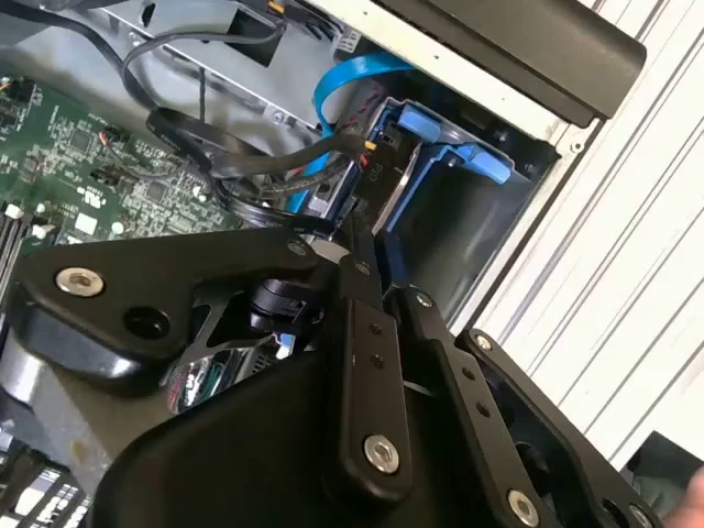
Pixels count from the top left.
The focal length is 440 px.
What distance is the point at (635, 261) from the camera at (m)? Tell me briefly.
Seen from the camera, the point at (635, 261) lies at a depth of 0.341 m.
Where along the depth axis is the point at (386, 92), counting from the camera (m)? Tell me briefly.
The point at (386, 92) is at a depth of 0.172 m.
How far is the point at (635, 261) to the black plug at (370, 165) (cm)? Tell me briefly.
The Euclidean distance from the point at (635, 261) to the black plug at (370, 165) measures 27.7 cm.
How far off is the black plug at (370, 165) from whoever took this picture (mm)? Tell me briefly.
The distance between the lens and the black plug at (370, 165) is 173 mm.
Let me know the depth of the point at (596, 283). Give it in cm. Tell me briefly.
From the lens, the point at (596, 283) is about 34.7 cm away.
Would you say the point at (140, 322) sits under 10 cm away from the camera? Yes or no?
yes
